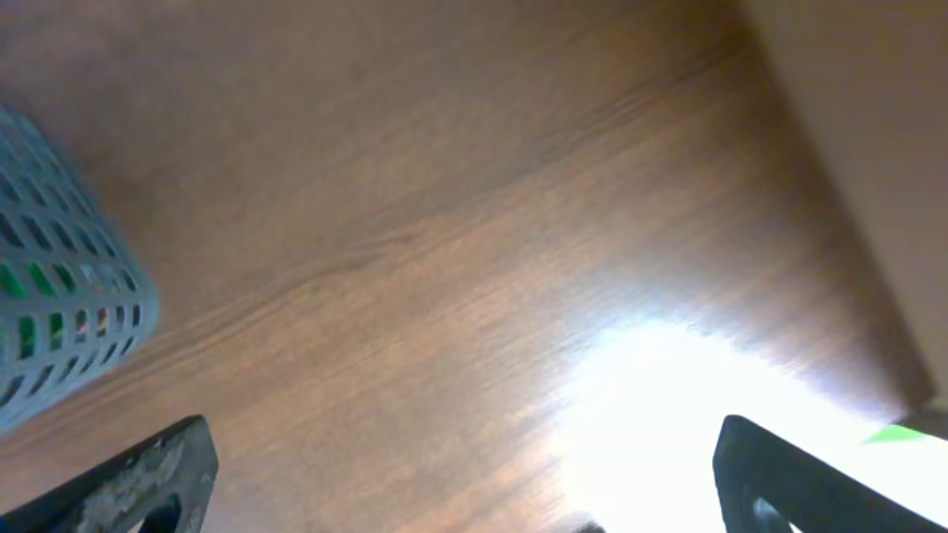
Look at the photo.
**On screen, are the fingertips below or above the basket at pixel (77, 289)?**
Below

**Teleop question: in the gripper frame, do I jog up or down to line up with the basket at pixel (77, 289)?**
Down

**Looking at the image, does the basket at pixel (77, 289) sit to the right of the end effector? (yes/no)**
No

